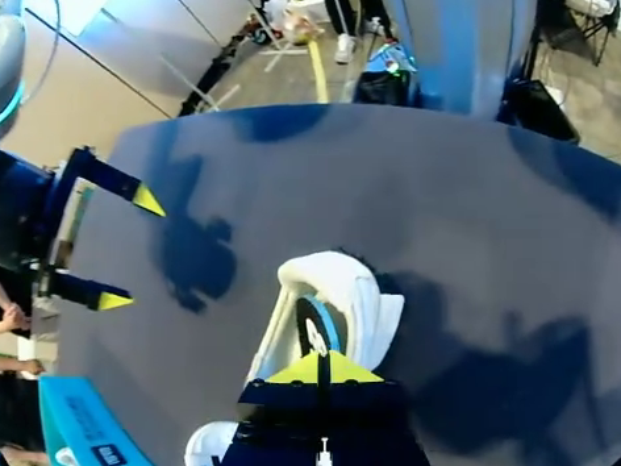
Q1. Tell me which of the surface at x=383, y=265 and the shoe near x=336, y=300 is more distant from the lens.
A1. The surface at x=383, y=265

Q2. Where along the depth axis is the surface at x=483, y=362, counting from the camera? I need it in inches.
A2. 7.7 in

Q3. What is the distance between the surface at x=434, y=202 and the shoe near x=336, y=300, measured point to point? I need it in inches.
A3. 6.4 in

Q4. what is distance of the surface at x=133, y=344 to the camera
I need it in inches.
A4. 15.1 in

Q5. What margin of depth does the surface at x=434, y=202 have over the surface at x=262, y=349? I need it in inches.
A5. 2.6 in

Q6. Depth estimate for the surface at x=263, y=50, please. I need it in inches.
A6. 74.2 in

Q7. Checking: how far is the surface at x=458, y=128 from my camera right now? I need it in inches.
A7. 10.8 in

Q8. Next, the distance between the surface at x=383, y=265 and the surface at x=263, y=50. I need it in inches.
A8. 89.1 in

